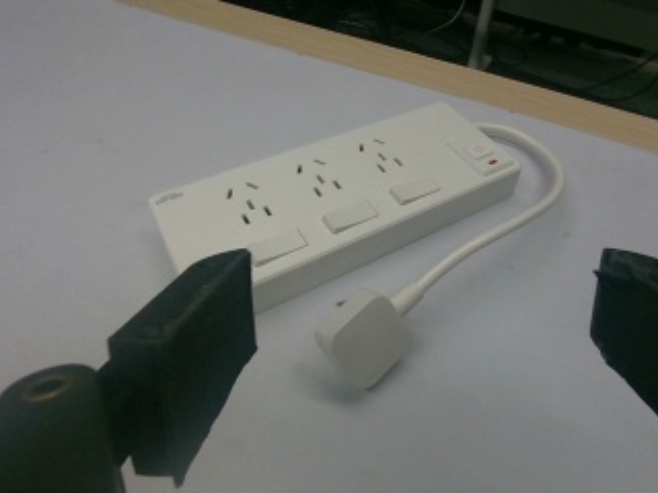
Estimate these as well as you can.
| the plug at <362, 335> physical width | 3.6 centimeters |
